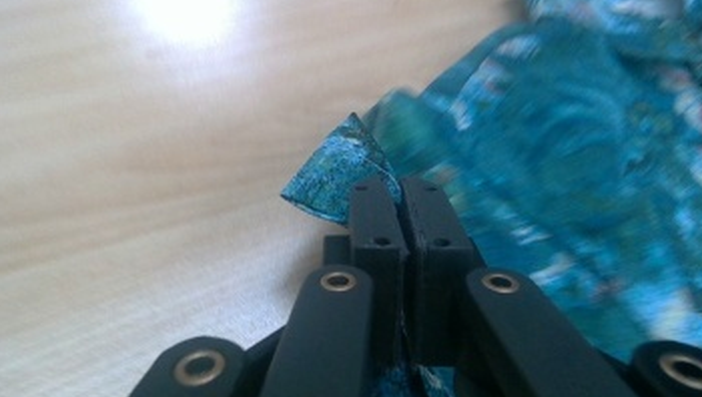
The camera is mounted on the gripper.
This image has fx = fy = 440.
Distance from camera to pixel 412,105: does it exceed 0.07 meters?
Yes
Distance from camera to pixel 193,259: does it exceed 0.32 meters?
No
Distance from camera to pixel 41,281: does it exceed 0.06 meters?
Yes
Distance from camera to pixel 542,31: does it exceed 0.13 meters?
Yes
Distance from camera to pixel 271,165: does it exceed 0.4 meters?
No
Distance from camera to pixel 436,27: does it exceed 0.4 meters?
No
